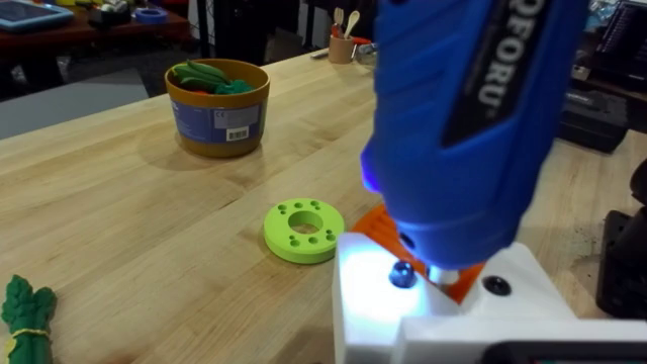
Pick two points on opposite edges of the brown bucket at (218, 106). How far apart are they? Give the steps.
True size ~ 11.5 cm
Opposite edges: (172, 108), (266, 108)
Apparent size = 266 - 172 = 94 px
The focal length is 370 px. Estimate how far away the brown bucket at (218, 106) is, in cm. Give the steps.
Distance = focal length * true size / apparent size = 370 * 11.5 / 94 = 45.3 cm
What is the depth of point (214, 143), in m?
0.47
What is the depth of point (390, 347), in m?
0.09
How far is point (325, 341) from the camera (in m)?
0.30
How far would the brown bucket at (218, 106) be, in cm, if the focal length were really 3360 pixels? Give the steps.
Distance = focal length * true size / apparent size = 3360 * 11.5 / 94 = 411.1 cm
